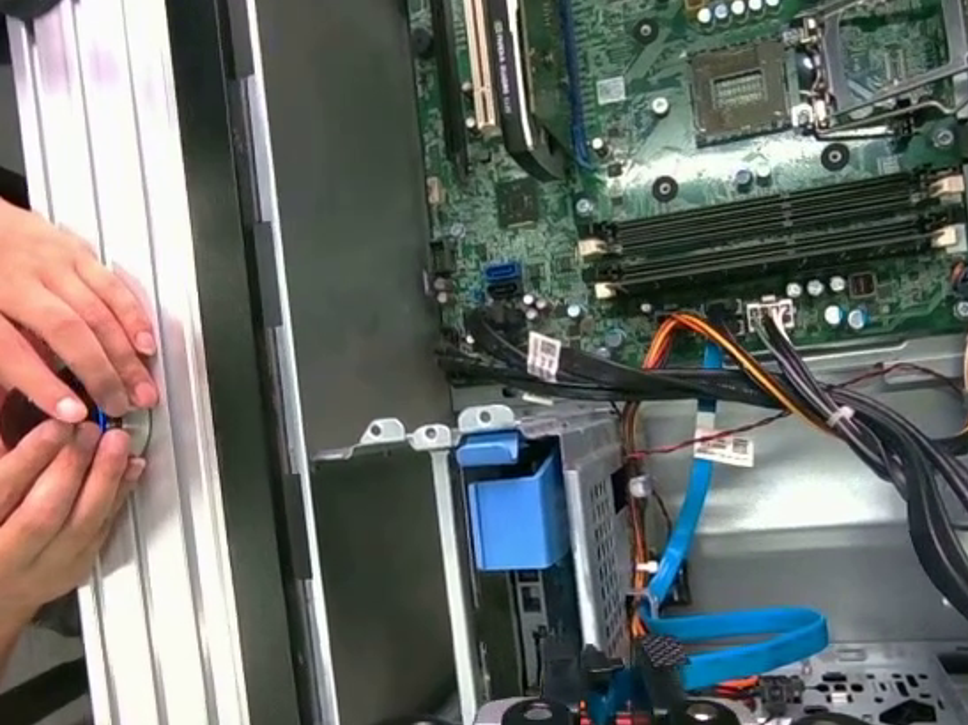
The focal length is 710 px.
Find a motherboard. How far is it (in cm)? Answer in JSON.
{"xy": [729, 142], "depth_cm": 31.8}
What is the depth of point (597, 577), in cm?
22.1
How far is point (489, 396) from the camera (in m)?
0.366
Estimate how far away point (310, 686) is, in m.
0.210
